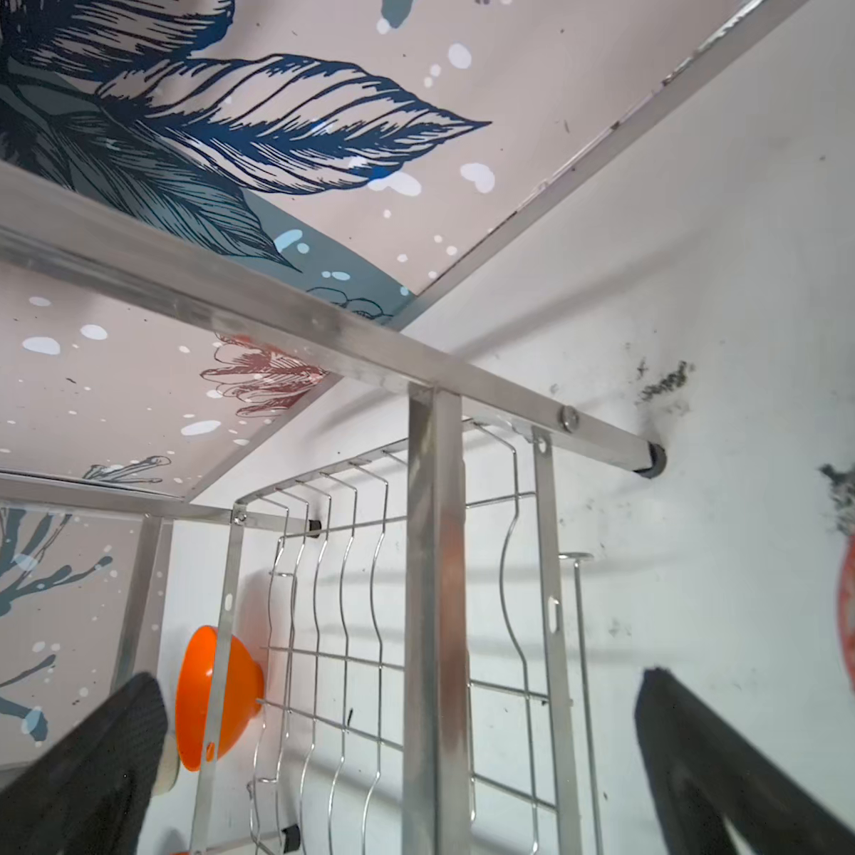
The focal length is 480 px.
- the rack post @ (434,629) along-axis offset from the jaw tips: 3.5 cm
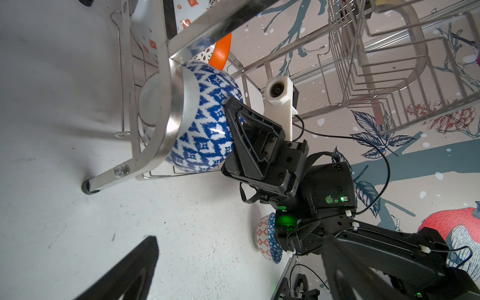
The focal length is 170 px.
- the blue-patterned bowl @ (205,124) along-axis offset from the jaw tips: 7.4 cm
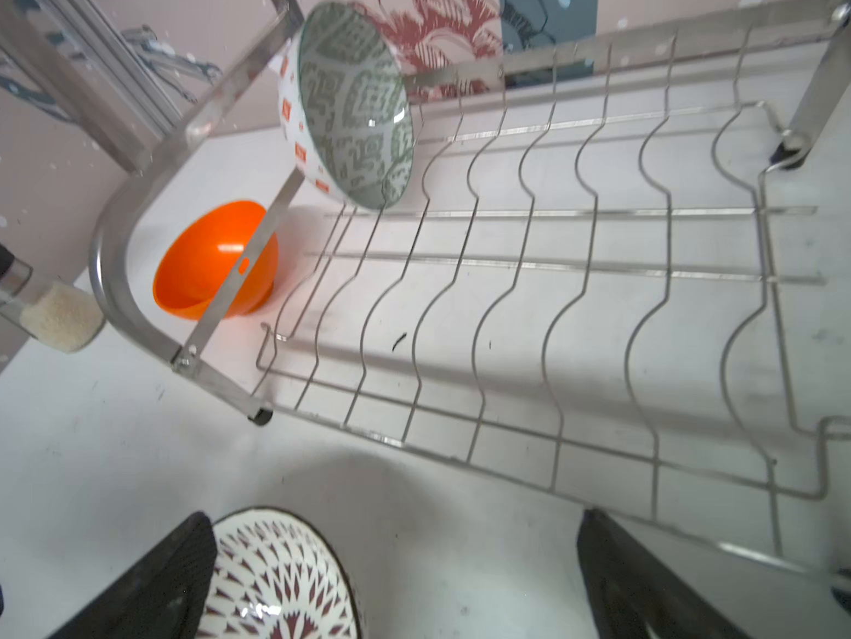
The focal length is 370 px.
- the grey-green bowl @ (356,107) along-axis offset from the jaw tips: 26.7 cm
